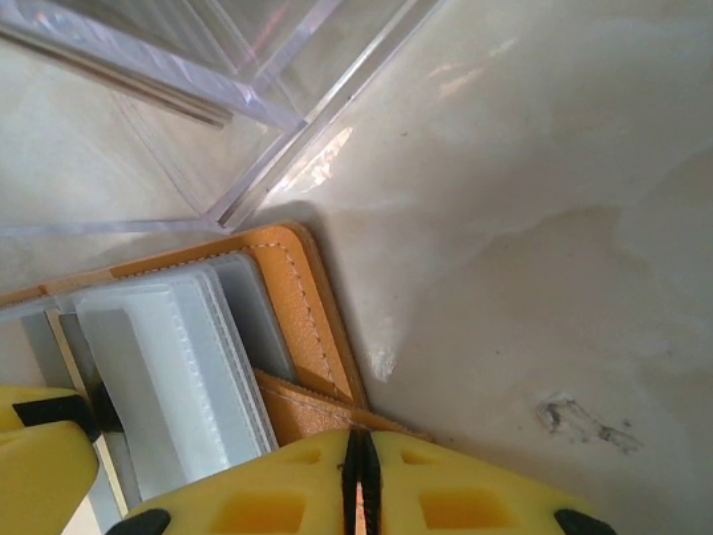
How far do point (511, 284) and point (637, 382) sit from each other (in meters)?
0.021

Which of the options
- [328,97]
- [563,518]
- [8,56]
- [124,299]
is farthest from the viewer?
[8,56]

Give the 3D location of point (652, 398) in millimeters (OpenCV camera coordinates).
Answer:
(39, 17, 68)

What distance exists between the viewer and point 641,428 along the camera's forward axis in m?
0.070

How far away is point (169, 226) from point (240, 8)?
4.9 cm

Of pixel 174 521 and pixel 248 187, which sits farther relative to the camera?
pixel 248 187

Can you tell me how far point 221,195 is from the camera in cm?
10.2

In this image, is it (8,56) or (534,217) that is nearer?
(534,217)

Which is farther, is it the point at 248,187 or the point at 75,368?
the point at 75,368

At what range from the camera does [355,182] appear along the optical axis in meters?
0.084

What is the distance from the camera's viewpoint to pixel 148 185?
0.114 meters

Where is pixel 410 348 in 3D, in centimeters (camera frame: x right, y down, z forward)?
(0.9, 1.3, 8.7)

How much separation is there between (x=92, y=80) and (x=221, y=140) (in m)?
0.042

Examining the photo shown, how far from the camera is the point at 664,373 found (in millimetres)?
66

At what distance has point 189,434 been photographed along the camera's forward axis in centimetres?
10.3

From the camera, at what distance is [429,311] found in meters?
0.083

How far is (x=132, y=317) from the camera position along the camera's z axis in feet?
0.347

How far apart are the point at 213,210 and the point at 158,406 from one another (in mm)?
42

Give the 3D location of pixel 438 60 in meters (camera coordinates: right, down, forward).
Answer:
(0.011, -0.028, 0.070)

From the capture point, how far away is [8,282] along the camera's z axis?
171mm

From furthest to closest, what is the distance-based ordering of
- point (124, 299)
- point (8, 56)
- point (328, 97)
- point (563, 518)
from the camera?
1. point (8, 56)
2. point (124, 299)
3. point (328, 97)
4. point (563, 518)

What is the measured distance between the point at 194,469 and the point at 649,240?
0.093 metres

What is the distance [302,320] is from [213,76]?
0.047 meters
